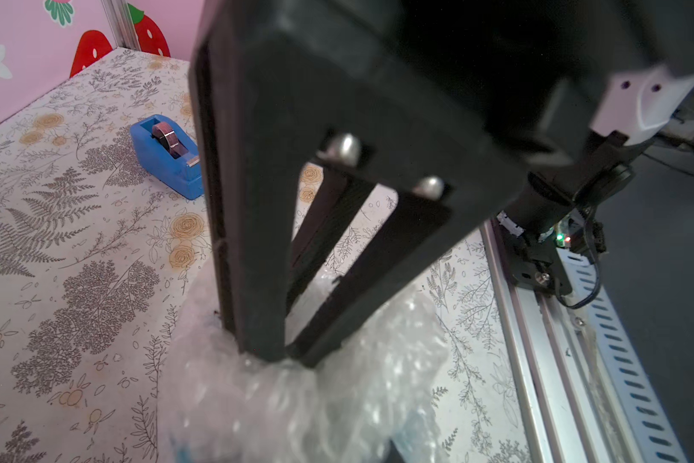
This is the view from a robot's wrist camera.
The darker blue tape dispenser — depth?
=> ~353mm
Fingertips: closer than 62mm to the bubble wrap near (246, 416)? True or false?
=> true
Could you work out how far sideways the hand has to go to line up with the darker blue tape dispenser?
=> left 173mm
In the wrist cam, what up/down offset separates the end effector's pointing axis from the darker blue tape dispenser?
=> up 8mm
